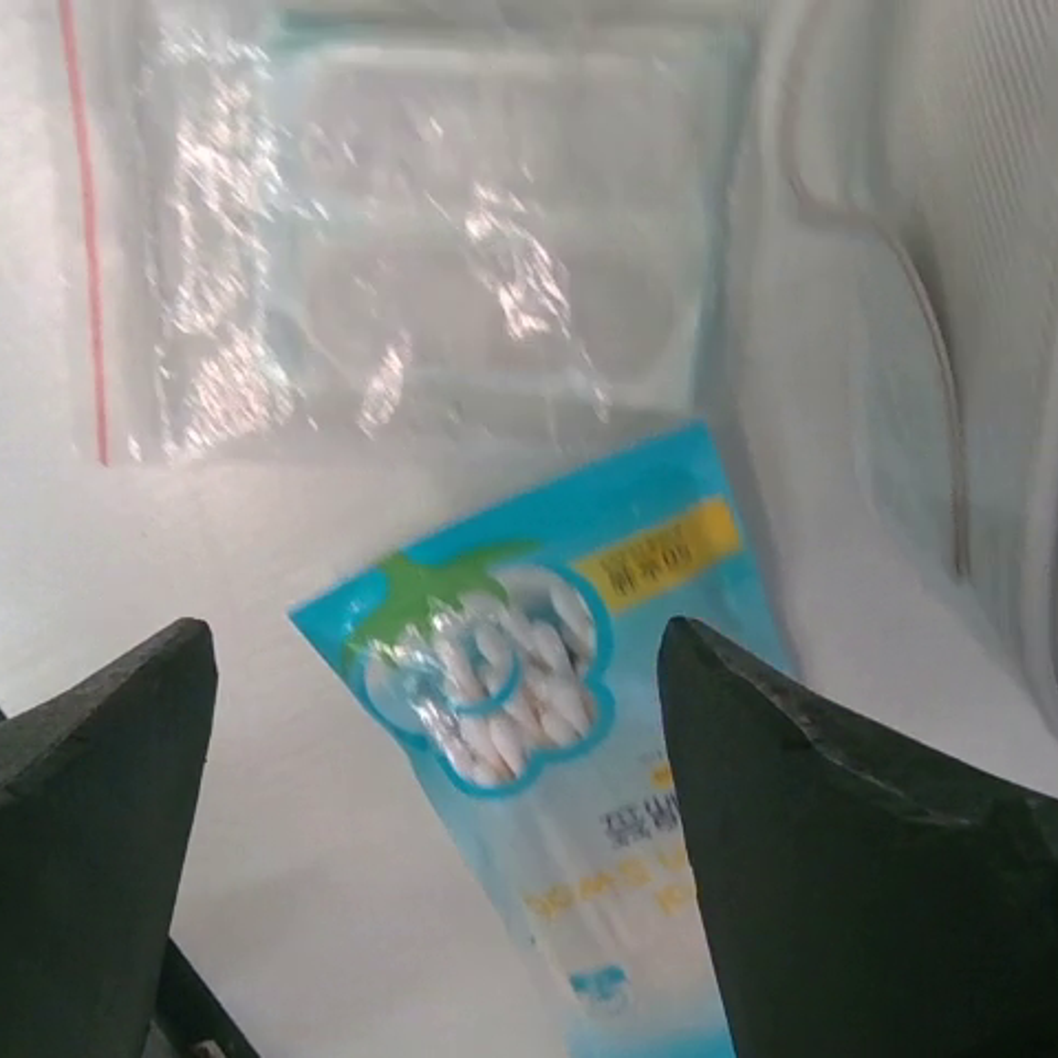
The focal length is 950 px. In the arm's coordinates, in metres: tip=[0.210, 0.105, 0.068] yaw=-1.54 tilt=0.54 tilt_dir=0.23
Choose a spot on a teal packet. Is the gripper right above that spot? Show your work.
Teal packet: pixel (488, 638)
Where the gripper would land: (465, 523)
Offset right in the image ≈ 0.005 m
Offset up in the image ≈ -0.025 m
Image right, in the arm's axes = (cos(yaw), sin(yaw)) = (cos(-1.54), sin(-1.54)) = (0.031, -1.000)
Image up, in the arm's axes = (-sin(yaw), cos(yaw)) = (1.000, 0.031)
Move = offset right × image right + offset up × image up = 0.005 × (0.031, -1.000) + (-0.025) × (1.000, 0.031) = (-0.025, -0.006) m
Target = tip + move = (0.210, 0.105) + (-0.025, -0.006) = (0.185, 0.099) m
Distance to move = √((-0.025)² + (-0.006)²) = 0.026 m
Lined up (within 0.02 m)? 0.026 ≥ 0.02, so no
